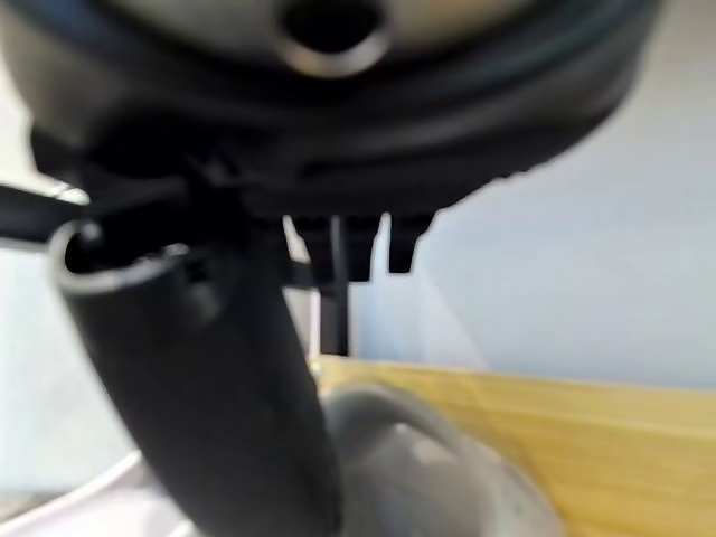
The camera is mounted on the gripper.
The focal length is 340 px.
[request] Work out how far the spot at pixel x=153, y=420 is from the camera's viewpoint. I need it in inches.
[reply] 2.6
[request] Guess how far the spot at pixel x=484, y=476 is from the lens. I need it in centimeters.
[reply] 15.2
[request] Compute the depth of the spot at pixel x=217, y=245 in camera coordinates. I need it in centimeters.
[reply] 6.3
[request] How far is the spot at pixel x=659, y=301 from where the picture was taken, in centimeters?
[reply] 20.1
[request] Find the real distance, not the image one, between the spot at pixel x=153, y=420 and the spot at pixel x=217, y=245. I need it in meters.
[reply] 0.037
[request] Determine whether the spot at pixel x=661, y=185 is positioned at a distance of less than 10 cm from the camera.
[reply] no
